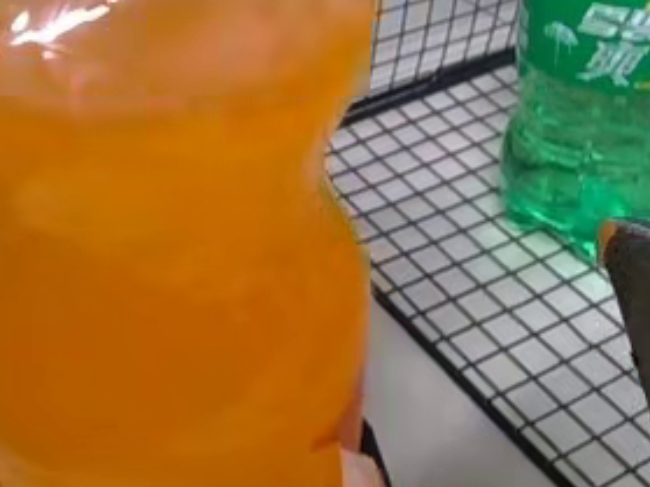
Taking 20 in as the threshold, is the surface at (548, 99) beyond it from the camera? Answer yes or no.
No.

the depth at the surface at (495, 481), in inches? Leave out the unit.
10

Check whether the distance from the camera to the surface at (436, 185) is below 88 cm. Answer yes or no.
Yes.

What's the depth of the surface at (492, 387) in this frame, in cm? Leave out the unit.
28

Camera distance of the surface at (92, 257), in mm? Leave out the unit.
102

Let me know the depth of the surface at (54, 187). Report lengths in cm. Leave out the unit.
10

